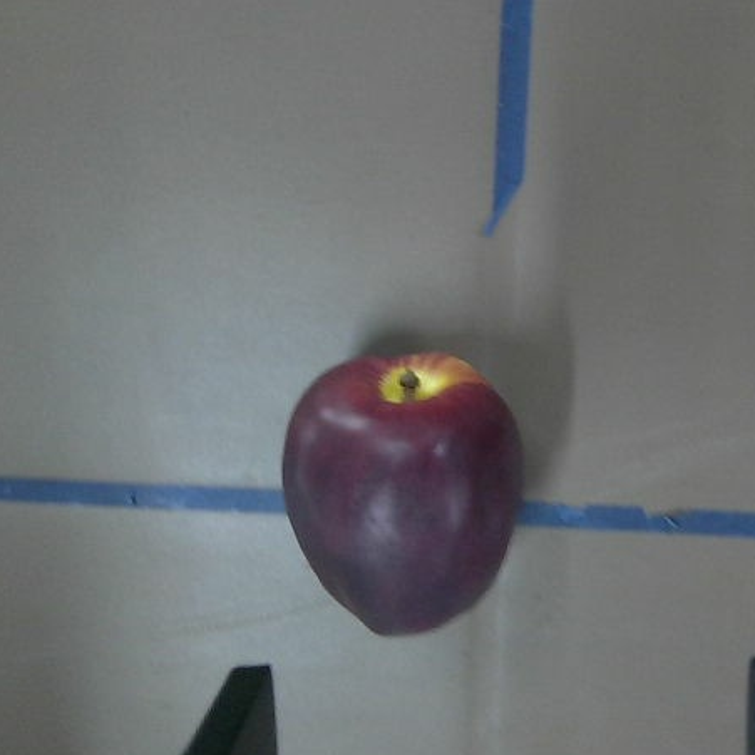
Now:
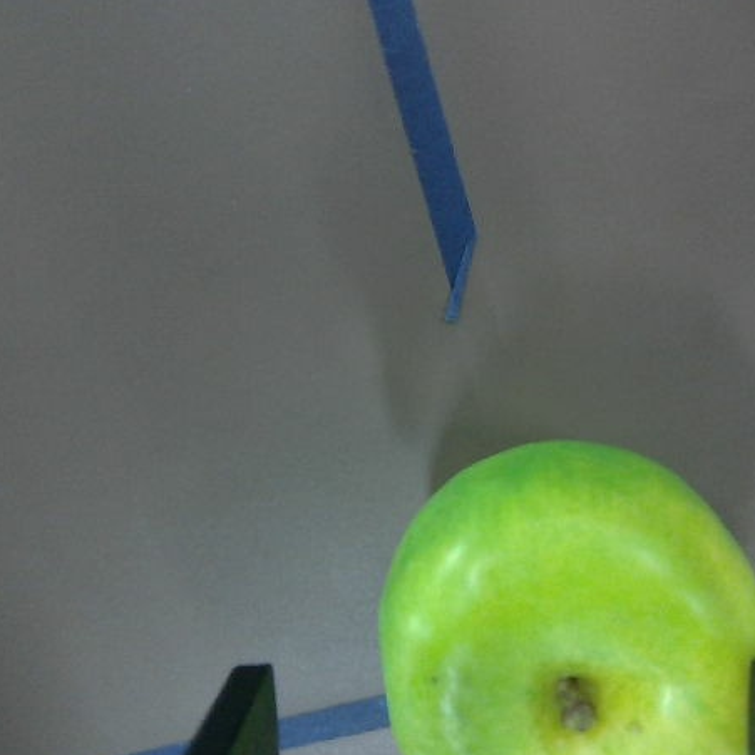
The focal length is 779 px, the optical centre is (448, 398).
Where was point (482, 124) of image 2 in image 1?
[621, 138]
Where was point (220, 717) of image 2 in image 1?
on the gripper
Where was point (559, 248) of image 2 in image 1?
[646, 250]
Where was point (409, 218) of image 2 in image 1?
[541, 191]
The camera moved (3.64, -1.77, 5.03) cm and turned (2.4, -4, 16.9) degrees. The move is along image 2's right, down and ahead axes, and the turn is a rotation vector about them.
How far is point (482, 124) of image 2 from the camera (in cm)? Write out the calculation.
Same point in image 1: (621, 138)
Lens distortion: small
Without the rotation = (621, 138) rotated by (-2.4, 4, -16.9) degrees = (596, 123)
Parallax in x = 596 − 482 = 114 px
Pixels from centre = 596 − 448 = 148 px
Depth = (focal length × move right − pixels from centre × move ahead) ÷ parallax = (779 × 3.64 − 148 × 5.03) ÷ 114 = (2835.56 − 744.44) ÷ 114 = 2091.12 ÷ 114 = 18.3 cm
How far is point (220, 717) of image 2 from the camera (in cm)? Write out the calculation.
Same point in image 1: it moves with the camera, so can't triangulate
Depth ≈ 12.4 cm
